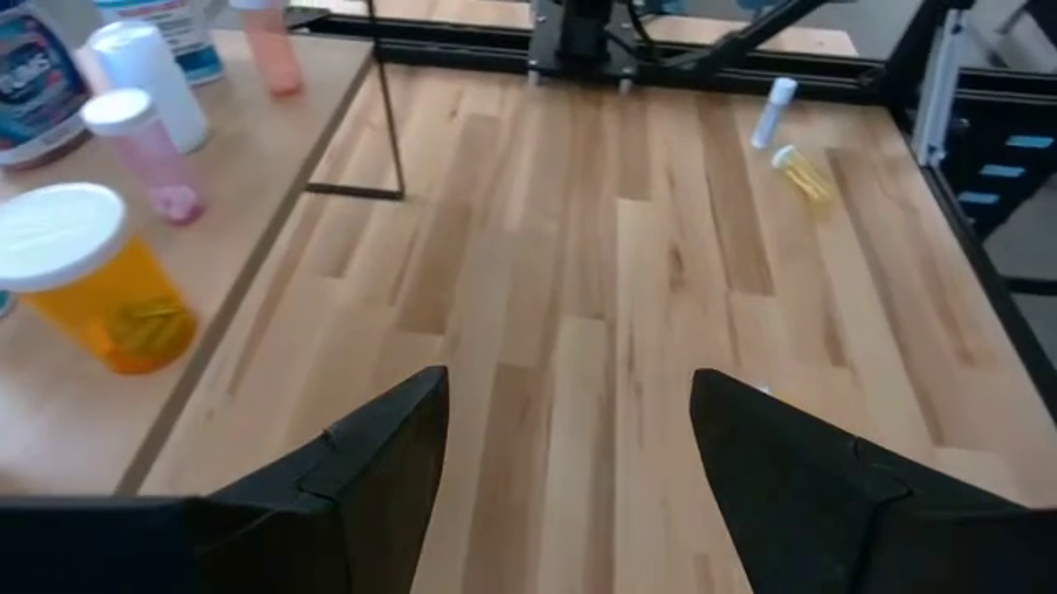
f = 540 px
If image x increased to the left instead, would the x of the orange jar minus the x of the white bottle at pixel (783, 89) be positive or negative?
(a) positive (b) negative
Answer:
a
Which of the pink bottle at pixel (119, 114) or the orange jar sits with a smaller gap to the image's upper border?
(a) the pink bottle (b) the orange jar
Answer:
a
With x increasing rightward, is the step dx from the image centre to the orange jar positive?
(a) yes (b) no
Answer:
b
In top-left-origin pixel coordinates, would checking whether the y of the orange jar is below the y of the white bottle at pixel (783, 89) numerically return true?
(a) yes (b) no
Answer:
b
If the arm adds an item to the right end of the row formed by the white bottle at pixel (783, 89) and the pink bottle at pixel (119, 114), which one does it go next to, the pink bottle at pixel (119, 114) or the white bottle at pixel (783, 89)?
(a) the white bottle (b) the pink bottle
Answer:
a
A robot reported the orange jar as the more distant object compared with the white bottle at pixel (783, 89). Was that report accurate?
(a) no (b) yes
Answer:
a
